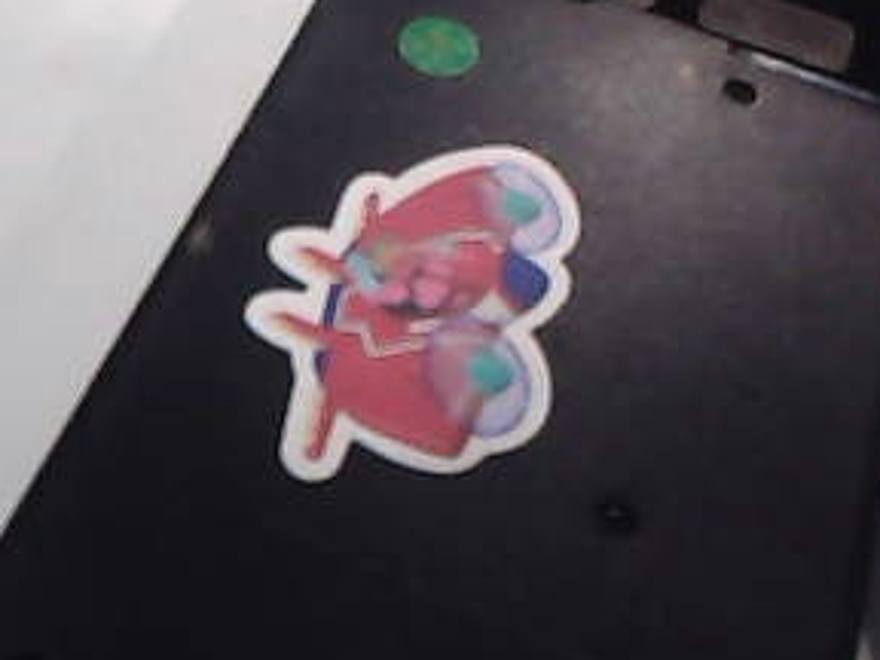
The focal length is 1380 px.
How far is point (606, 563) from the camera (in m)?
0.135
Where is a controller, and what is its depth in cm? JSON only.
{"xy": [410, 615], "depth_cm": 12.9}
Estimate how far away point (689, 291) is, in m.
0.155
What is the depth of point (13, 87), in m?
0.190
